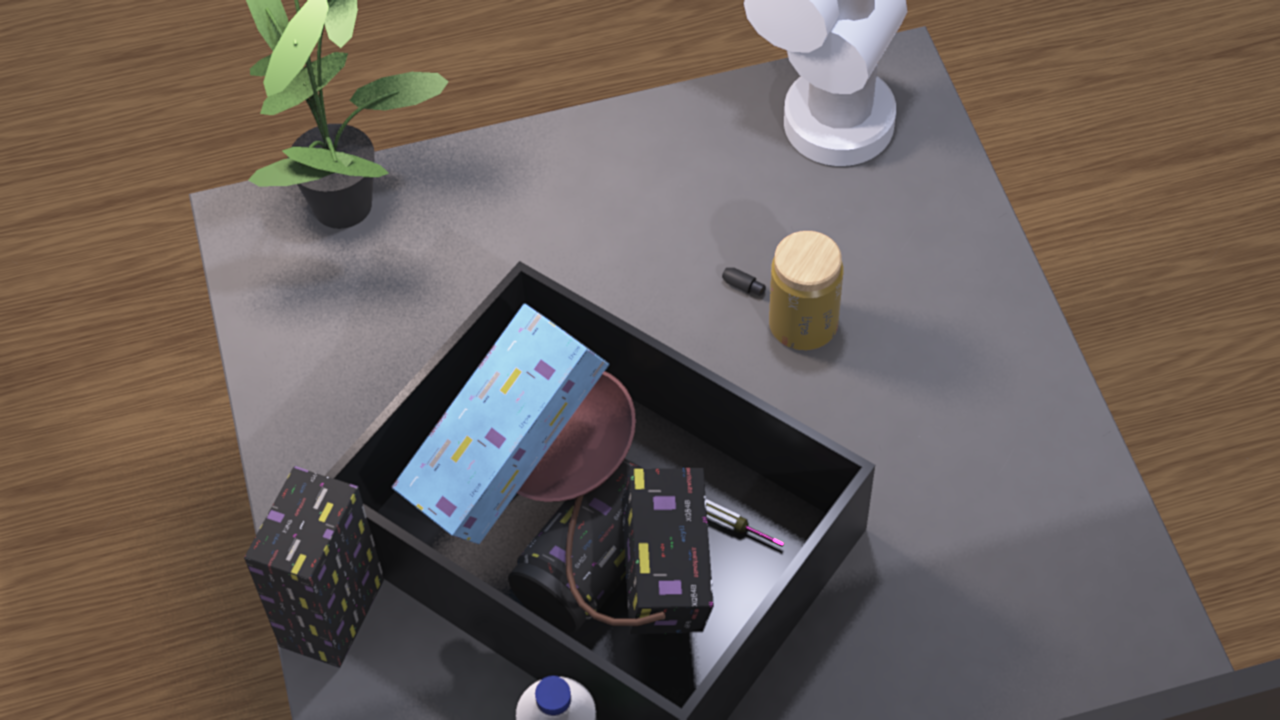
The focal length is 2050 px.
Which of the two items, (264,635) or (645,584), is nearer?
(645,584)

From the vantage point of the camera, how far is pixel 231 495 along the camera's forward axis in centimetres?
269.9

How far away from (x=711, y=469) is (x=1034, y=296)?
386mm

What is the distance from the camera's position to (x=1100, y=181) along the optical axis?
2951 millimetres

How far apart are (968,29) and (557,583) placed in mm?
1589

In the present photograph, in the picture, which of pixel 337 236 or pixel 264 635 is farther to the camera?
pixel 264 635

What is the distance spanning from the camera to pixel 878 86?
2184mm

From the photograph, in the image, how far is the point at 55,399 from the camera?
279.0 cm

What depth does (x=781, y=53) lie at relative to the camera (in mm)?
3101

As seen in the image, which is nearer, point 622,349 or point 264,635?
point 622,349

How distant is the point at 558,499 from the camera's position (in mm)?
1827

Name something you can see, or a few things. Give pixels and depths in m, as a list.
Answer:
- jar [589, 556]: 1.825 m

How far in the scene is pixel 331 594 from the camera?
1782 mm

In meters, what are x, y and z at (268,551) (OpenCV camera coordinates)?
(-0.314, 0.162, 1.733)

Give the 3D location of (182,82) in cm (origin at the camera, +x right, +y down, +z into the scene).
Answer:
(-69.2, -42.0, 309.9)

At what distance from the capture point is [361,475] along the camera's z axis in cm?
188.1

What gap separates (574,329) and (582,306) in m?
0.05

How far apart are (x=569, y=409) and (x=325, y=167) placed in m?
0.36
